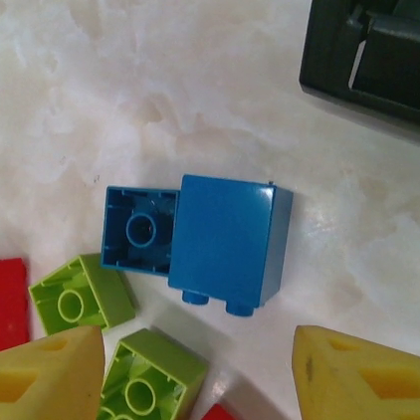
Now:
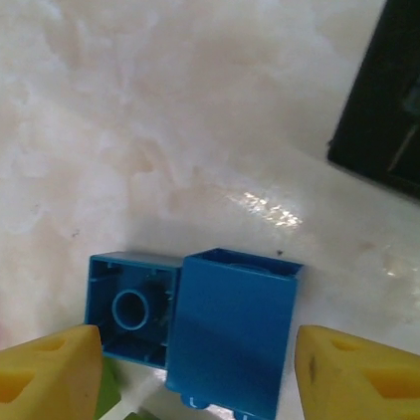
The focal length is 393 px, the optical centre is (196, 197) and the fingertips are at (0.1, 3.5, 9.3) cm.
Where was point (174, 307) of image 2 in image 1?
[176, 221]
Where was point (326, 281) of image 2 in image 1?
[311, 204]
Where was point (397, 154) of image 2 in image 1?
[354, 69]
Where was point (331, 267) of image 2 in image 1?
[315, 191]
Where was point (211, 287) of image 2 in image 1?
[205, 198]
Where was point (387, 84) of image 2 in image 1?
[335, 4]
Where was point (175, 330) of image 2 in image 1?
[176, 239]
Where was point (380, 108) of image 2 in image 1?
[333, 28]
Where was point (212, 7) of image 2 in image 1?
out of view
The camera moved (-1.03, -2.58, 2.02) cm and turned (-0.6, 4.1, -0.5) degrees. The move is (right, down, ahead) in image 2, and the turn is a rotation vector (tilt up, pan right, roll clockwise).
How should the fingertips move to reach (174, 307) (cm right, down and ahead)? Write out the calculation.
Match in image 1: (176, 221)
Lens distortion: small
Without the rotation = (176, 221) rotated by (0.6, -4.1, 0.5) degrees = (147, 217)
Parallax in y = 217 - 307 = -90 px
Pixels from centre = 217 - 197 = 20 px
Depth = (focal length * move down - pixels from centre * move ahead) / parallax = (393 * (-2.58) - 20 * 2.02) / (-90) = (-1013.94 - 40.4) / (-90) = -1054.34 / (-90) = 11.7 cm
Right of the camera = (x - centre x) * depth / focal length = (174 - 196) * 11.7 / 393 = -0.7 cm
Down from the camera = (y - centre y) * depth / focal length = (307 - 197) * 11.7 / 393 = 3.3 cm
From the fingertips = (right, down, depth) - fingertips = (-0.7, 3.3, 11.7) - (0.1, 3.5, 9.3) = (-0.8, -0.2, 2.4) cm
Between the fingers? no
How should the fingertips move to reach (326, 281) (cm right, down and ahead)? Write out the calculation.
Match in image 1: (311, 204)
Lens distortion: small
Without the rotation = (311, 204) rotated by (0.6, -4.1, 0.5) degrees = (281, 201)
Parallax in y = 201 - 281 = -80 px
Pixels from centre = 201 - 197 = 4 px
Depth = (focal length * move down - pixels from centre * move ahead) / parallax = (393 * (-2.58) - 4 * 2.02) / (-80) = (-1013.94 - 8.08) / (-80) = -1022.02 / (-80) = 12.8 cm
Right of the camera = (x - centre x) * depth / focal length = (326 - 196) * 12.8 / 393 = 4.2 cm
Down from the camera = (y - centre y) * depth / focal length = (281 - 197) * 12.8 / 393 = 2.7 cm
From the fingertips = (right, down, depth) - fingertips = (4.2, 2.7, 12.8) - (0.1, 3.5, 9.3) = (4.1, -0.8, 3.5) cm
Between the fingers? no
